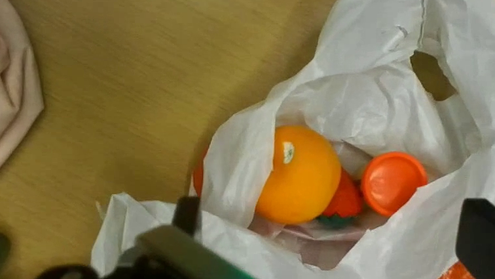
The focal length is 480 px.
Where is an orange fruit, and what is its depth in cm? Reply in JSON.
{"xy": [302, 182], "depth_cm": 34.0}
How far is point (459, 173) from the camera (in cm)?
33.8
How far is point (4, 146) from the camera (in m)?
0.393
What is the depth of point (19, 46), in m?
0.391
